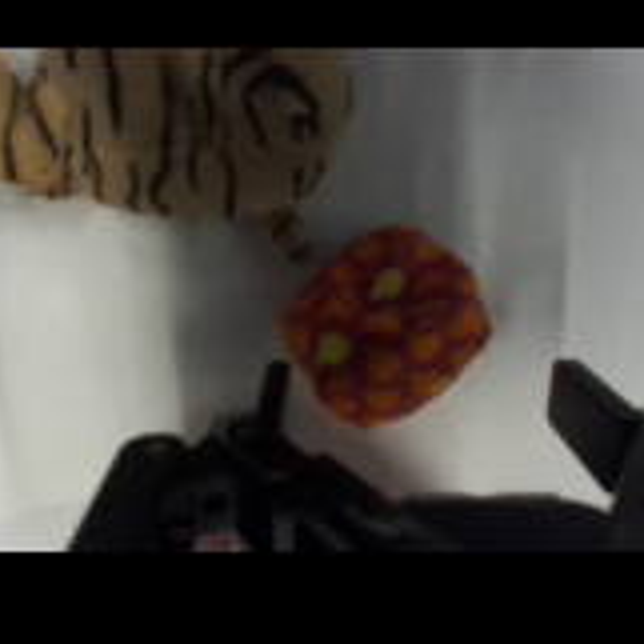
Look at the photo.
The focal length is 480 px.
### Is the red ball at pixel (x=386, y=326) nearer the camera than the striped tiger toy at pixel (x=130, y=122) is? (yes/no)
No

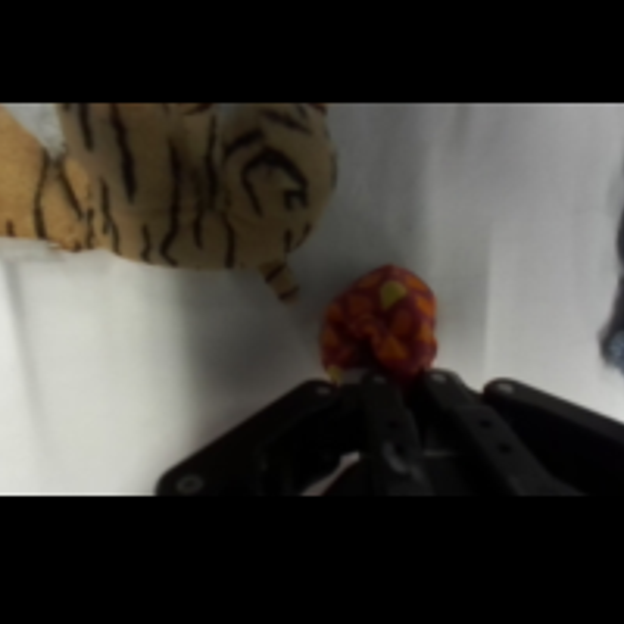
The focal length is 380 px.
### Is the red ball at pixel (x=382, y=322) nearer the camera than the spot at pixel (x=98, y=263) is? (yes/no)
Yes

